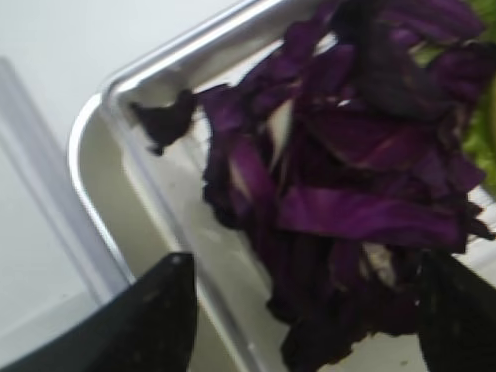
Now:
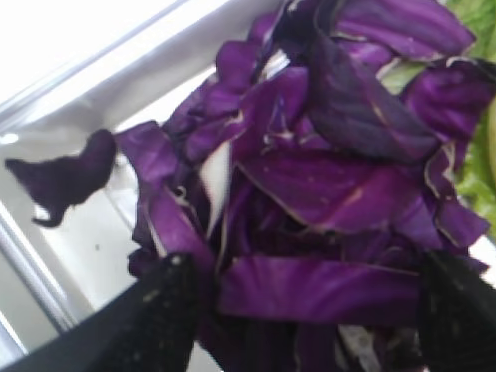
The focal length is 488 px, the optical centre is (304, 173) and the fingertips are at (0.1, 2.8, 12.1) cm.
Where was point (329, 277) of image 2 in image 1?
[361, 205]
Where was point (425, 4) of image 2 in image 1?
out of view
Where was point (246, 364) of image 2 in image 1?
[291, 271]
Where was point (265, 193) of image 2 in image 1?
[317, 139]
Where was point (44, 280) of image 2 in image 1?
[151, 198]
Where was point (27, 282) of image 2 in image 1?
[138, 196]
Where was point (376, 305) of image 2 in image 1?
[396, 228]
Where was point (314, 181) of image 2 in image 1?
[354, 132]
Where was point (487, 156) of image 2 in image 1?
[488, 119]
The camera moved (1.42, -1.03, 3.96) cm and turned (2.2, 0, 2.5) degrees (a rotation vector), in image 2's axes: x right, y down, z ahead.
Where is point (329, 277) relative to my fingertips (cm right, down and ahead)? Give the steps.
In image 1: (361, 205)
Lens distortion: small
Without the rotation = (361, 205) rotated by (-2.2, 0, -2.5) degrees = (363, 221)
Parallax in y = 221 - 277 = -56 px
Pixels from centre = 221 - 173 = 48 px
Depth = (focal length × move down - pixels from centre × move ahead) / parallax = (488 × (-1.03) - 48 × 3.96) / (-56) = (-502.64 - 190.08) / (-56) = -692.72 / (-56) = 12.4 cm
Right of the camera = (x - centre x) × depth / focal length = (329 - 304) × 12.4 / 488 = 0.6 cm
Down from the camera = (y - centre y) × depth / focal length = (277 - 173) × 12.4 / 488 = 2.6 cm
Offset = (right, down, depth) - fingertips = (0.6, 2.6, 12.4) - (0.1, 2.8, 12.1) = (0.5, -0.2, 0.3) cm
If I closed now, would that point be between the fingertips? yes
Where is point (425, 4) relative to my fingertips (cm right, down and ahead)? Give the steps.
In image 1: out of view, so can't triangulate
Depth by eye ≈ 14.0 cm
Right of the camera = (x - centre x) × depth / focal length = (425 - 304) × 14.0 / 488 = 3.5 cm
Down from the camera = (y - centre y) × depth / focal length = (4 - 173) × 14.0 / 488 = -4.8 cm
Offset = (right, down, depth) - fingertips = (3.5, -4.8, 14.0) - (0.1, 2.8, 12.1) = (3.4, -7.6, 1.9) cm
If I closed now, would that point be between the fingertips? no
